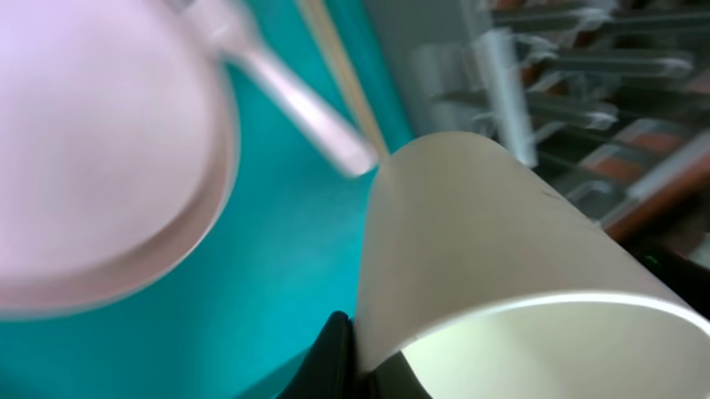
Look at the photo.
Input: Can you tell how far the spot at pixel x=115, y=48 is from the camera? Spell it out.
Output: seventeen centimetres
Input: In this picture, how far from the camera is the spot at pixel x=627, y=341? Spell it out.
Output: nine centimetres
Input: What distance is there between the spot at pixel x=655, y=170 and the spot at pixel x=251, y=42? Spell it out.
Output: twenty-four centimetres
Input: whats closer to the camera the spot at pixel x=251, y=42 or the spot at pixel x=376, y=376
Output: the spot at pixel x=376, y=376
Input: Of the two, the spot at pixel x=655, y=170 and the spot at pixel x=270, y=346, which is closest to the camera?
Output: the spot at pixel x=655, y=170
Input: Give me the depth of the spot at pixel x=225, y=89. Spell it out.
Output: twenty centimetres
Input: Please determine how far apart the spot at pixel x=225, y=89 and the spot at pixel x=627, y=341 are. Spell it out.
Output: twenty centimetres
